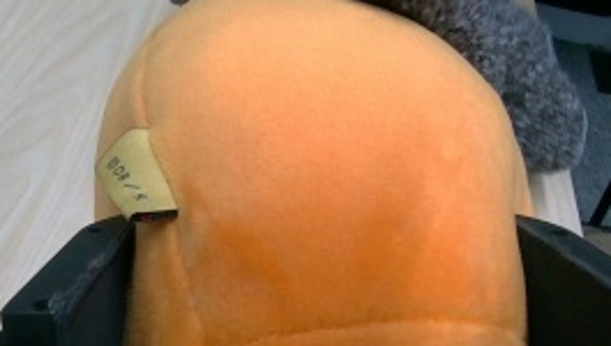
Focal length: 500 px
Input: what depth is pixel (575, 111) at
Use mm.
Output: I'd say 206 millimeters.
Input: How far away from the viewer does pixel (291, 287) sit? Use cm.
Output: Depth: 7.2 centimeters.
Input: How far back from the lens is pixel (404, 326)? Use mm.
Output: Depth: 71 millimeters.
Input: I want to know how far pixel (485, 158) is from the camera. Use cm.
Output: Estimated at 8.4 centimeters.
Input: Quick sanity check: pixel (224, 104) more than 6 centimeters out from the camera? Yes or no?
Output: yes
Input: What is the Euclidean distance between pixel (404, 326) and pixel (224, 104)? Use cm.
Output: Roughly 4.4 centimeters in a straight line.
